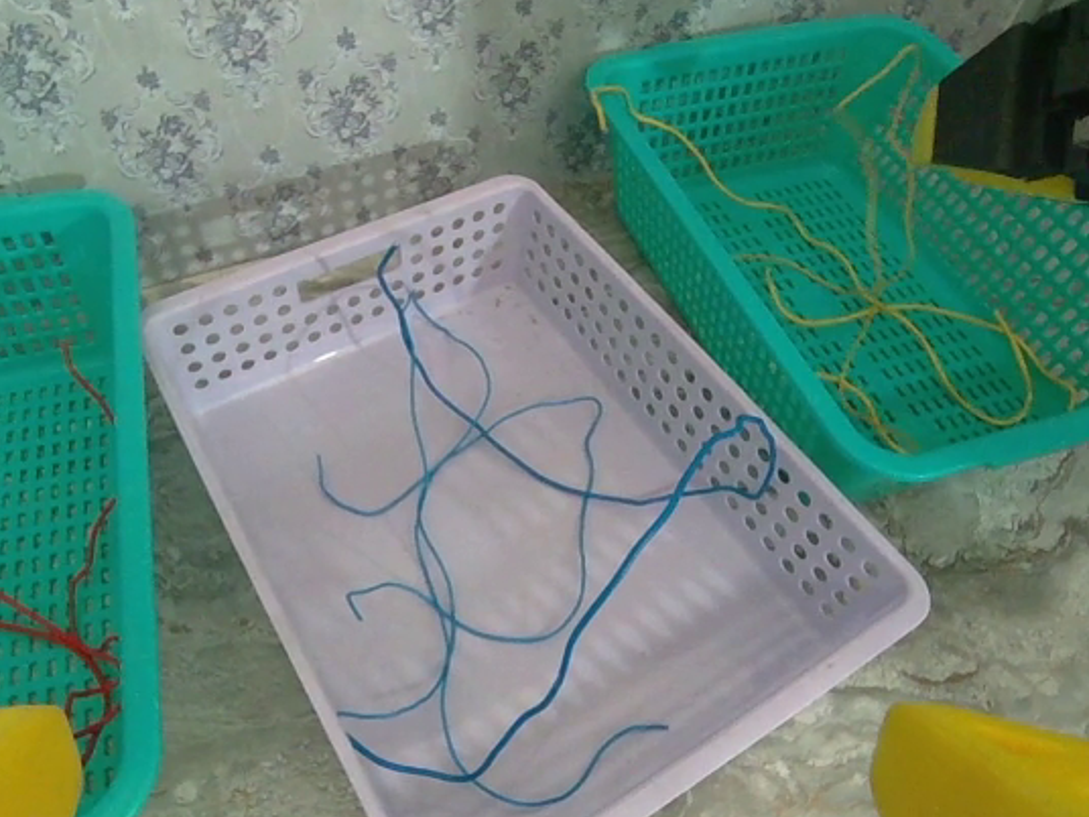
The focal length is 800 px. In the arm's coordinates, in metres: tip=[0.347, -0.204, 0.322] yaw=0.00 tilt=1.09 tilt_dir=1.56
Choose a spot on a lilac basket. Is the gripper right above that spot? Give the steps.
Lilac basket: pixel (817, 572)
Going straight down, the gripper lands: below the image
Error right in the image: about 0.183 m
Error up in the image: about 0.165 m
Image right, in the arm's axes = (cos(yaw), sin(yaw)) = (cos(0.00), sin(0.00)) = (1.000, 0.000)
Image up, in the arm's axes = (-sin(yaw), cos(yaw)) = (0.000, 1.000)
Move = error right * image right + error up * image up = 0.183 * (1.000, 0.000) + 0.165 * (0.000, 1.000) = (0.183, 0.165) m
Target = tip + move = (0.347, -0.204) + (0.183, 0.165) = (0.530, -0.039) m
Distance to move = sqrt(0.183^2 + 0.165^2) = 0.246 m
Lined up (within 0.02 m)? 0.246 >= 0.02, so no
